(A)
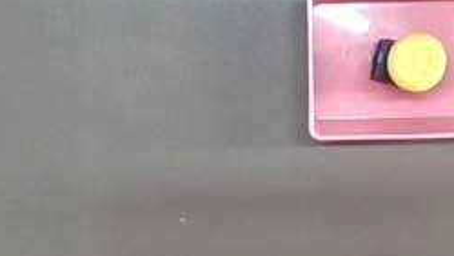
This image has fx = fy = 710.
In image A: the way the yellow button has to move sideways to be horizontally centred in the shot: left.
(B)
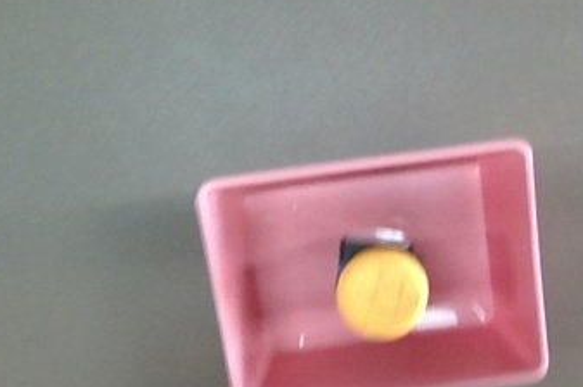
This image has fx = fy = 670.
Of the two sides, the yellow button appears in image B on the right.
